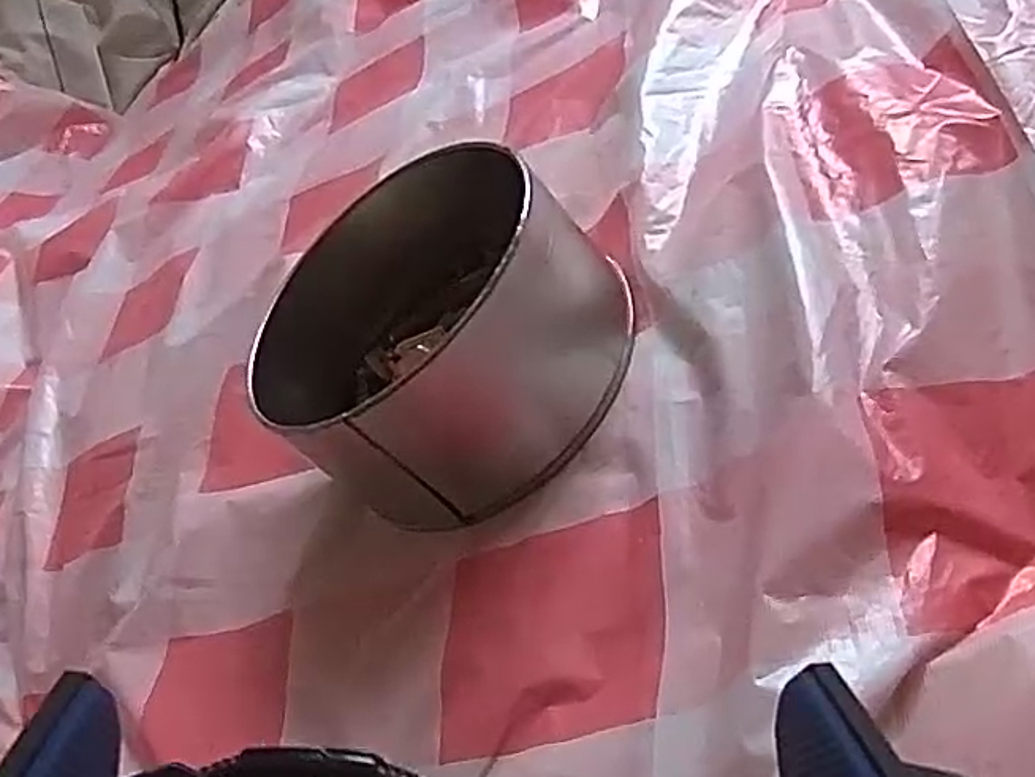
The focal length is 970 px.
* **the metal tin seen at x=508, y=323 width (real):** 0.089 meters
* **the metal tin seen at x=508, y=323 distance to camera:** 0.226 meters
